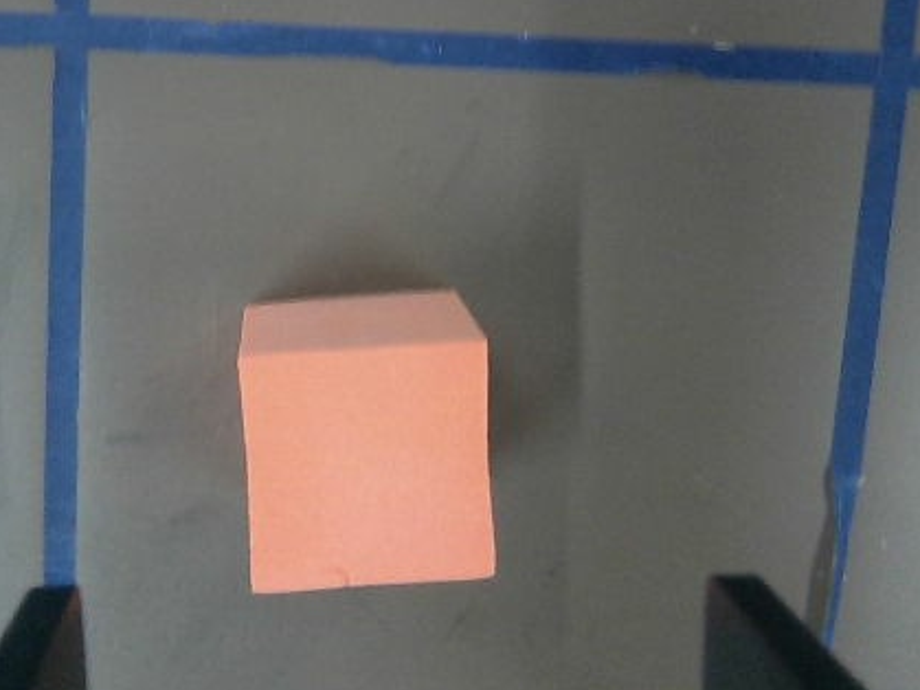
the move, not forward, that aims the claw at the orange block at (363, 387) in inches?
0.0 in left / 0.6 in up
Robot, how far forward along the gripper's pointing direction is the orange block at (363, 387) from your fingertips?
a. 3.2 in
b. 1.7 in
a
